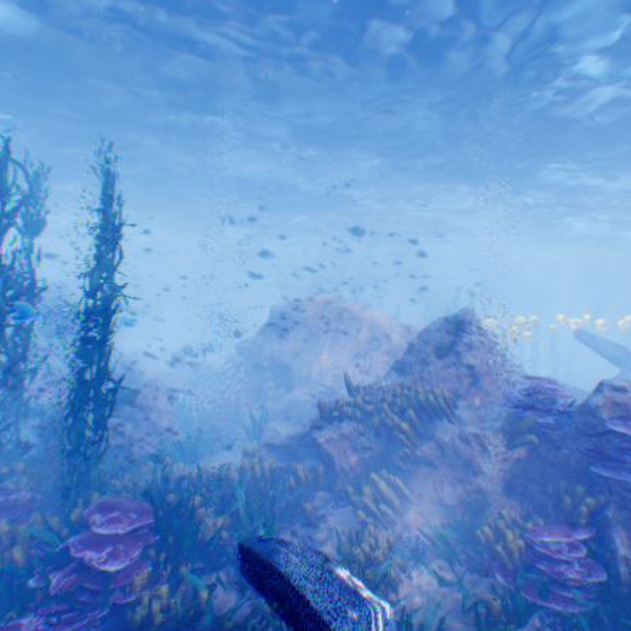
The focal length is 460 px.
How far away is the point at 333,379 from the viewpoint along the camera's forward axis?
58.4 feet

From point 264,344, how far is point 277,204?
15.9 meters

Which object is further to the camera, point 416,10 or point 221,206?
point 221,206

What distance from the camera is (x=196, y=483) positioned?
30.6 ft

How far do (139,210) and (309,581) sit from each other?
38.7m

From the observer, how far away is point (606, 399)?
23.4ft

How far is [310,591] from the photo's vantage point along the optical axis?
288 cm

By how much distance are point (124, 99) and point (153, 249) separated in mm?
42883

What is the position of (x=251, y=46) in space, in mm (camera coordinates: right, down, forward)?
(-1948, -8393, 13751)

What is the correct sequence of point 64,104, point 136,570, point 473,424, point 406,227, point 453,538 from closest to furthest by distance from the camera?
1. point 136,570
2. point 453,538
3. point 473,424
4. point 64,104
5. point 406,227

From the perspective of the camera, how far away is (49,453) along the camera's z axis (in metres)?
13.6

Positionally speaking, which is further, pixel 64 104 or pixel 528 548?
pixel 64 104

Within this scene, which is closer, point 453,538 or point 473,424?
point 453,538

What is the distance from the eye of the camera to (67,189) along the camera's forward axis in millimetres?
32233

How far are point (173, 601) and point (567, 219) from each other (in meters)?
34.7

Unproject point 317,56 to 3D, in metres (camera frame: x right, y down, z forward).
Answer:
(0.09, -8.30, 13.99)

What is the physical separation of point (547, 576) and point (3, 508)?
29.7 ft

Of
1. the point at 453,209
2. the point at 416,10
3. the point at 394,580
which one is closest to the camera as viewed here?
the point at 394,580

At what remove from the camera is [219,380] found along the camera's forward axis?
26467 mm

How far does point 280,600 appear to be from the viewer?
3.06 metres

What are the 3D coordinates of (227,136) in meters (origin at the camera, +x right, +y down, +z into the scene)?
(-4.02, -8.39, 21.00)

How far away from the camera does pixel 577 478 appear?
7.52 meters

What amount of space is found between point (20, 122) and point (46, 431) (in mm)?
14094
